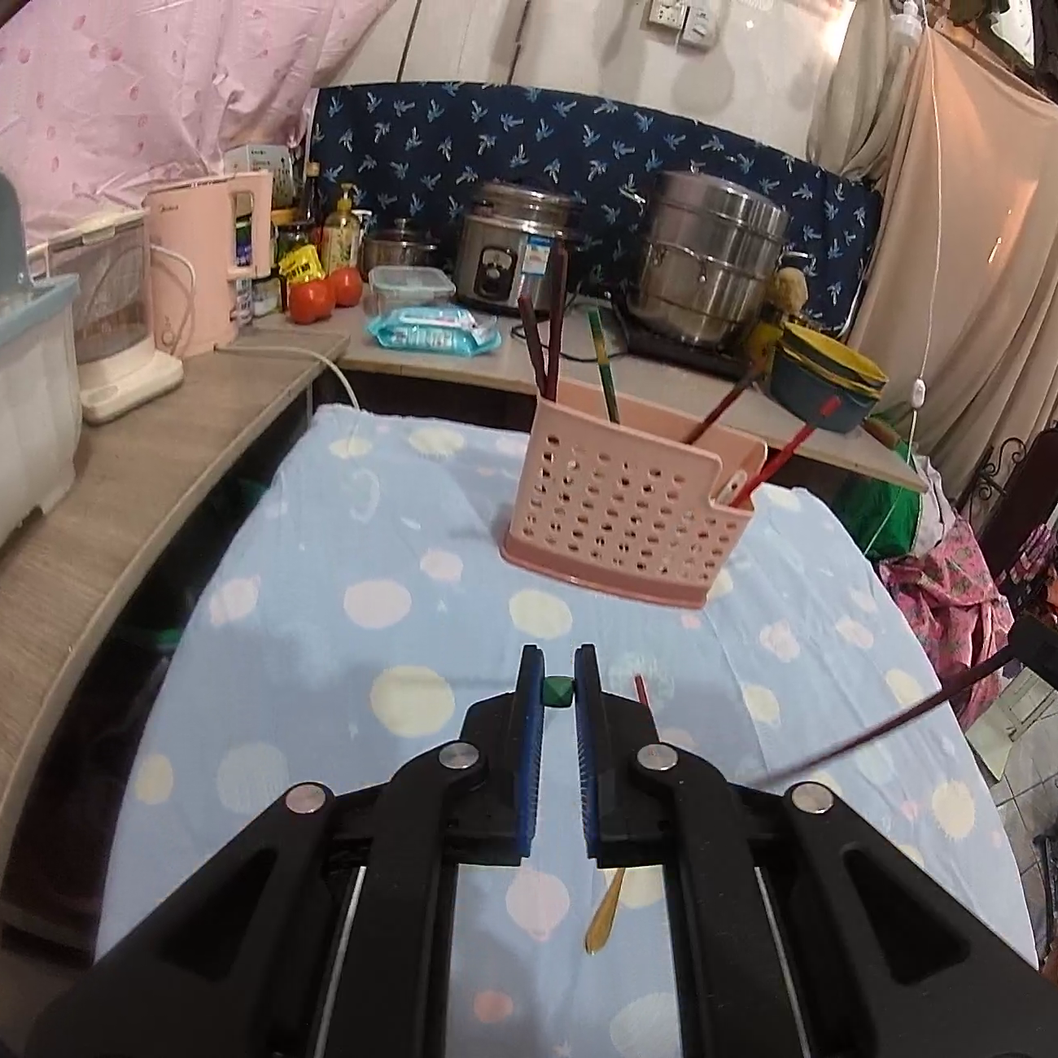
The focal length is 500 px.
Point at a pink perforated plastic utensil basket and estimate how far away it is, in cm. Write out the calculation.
Pixel: (614, 509)
Edge pixels: (523, 468), (745, 528)
Span in the image = sqrt((745 - 523)^2 + (528 - 468)^2) = 230 px
Actual span ≈ 17.9 cm
Depth = focal length * actual span / span in the image = 500 * 17.9 / 230 = 38.9 cm
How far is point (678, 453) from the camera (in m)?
0.338
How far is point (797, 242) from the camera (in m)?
1.005
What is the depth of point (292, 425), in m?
0.534
